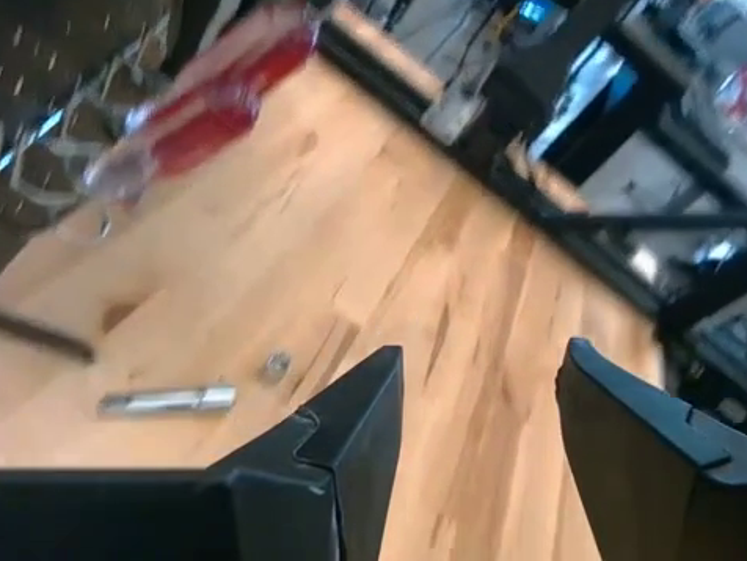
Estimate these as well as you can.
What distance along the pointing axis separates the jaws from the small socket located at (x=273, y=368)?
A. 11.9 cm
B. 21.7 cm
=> B.
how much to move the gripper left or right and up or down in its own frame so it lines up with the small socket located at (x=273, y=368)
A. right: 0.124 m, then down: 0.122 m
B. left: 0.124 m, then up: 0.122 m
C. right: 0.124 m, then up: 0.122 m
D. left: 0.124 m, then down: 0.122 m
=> D.
